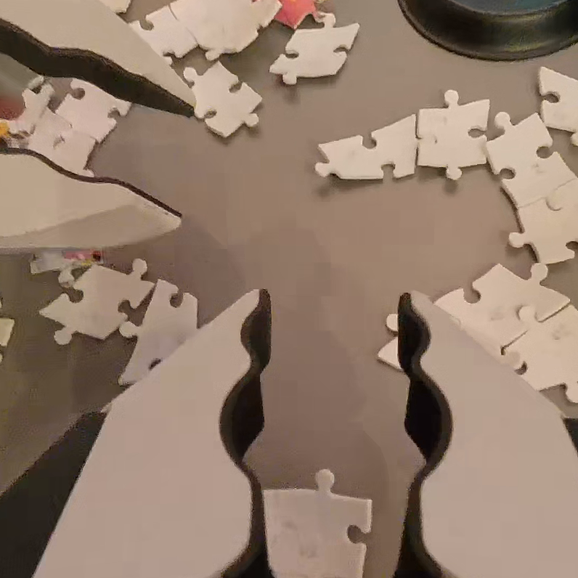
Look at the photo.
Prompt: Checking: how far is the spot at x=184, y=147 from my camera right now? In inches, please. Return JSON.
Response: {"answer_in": 9.9}

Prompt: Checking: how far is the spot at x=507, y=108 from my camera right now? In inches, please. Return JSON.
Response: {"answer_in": 9.1}

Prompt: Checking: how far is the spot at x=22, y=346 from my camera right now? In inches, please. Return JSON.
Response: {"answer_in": 8.8}

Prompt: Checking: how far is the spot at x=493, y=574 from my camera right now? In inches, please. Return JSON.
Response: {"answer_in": 2.5}

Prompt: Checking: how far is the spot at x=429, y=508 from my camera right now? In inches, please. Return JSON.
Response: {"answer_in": 2.9}

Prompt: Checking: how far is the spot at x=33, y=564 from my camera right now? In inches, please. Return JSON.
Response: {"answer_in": 2.7}

